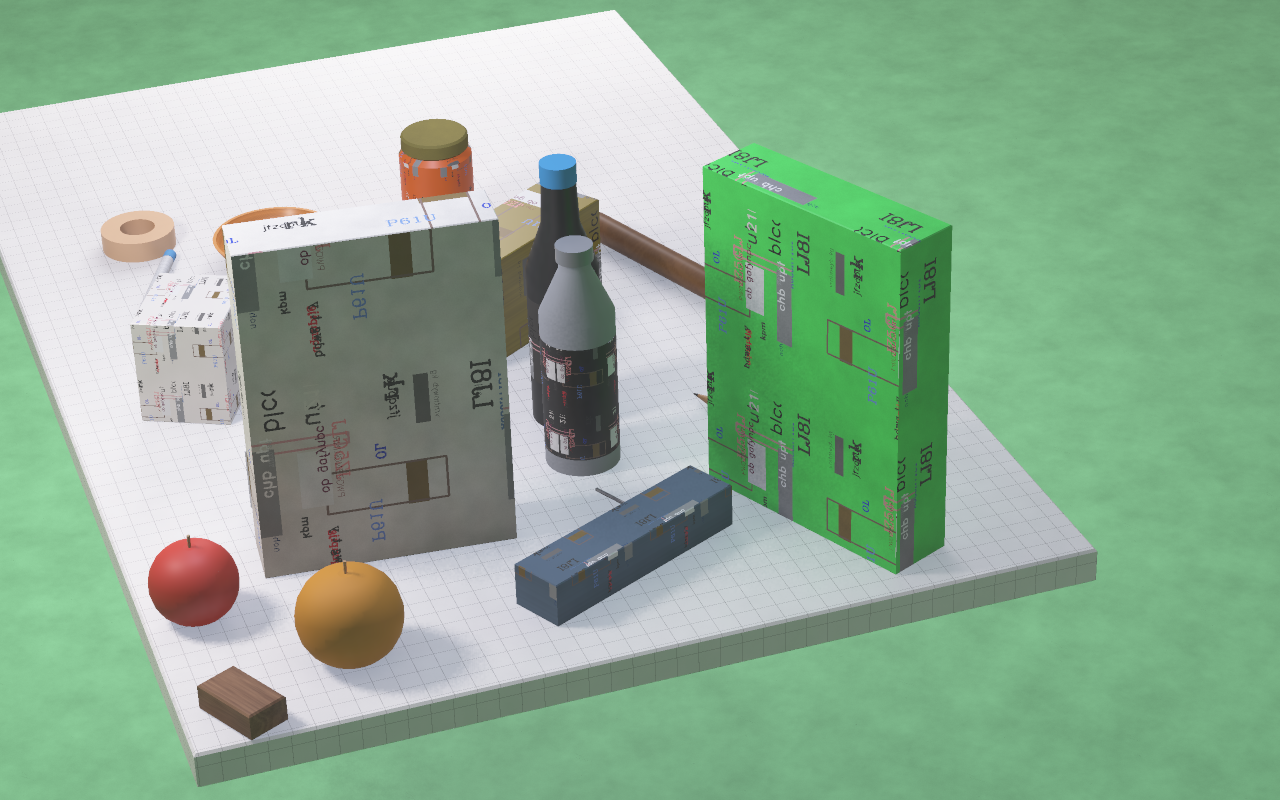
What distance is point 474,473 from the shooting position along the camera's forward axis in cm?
239.8

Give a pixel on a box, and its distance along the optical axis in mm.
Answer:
(828,353), 2339 mm

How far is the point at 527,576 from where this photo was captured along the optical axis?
2.334 metres

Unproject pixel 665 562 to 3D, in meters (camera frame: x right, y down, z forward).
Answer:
(0.020, 0.125, 2.399)

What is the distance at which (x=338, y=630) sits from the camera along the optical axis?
2249 millimetres

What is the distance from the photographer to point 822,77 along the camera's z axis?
15.184 feet

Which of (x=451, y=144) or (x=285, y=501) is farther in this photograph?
(x=451, y=144)

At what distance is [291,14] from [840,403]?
2.699 m

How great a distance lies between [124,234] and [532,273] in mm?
520

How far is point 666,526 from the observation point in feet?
7.824

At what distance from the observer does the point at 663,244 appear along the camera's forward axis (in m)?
2.856

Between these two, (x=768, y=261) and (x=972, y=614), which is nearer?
(x=768, y=261)

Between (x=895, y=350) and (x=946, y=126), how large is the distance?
2233 millimetres

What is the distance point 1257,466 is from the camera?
3659 millimetres

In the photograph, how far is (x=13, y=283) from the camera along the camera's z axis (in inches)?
111.32

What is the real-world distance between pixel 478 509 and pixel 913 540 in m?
0.335

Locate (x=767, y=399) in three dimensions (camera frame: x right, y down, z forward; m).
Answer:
(0.098, 0.000, 2.413)

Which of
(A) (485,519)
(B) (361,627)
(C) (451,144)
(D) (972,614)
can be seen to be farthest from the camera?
(D) (972,614)
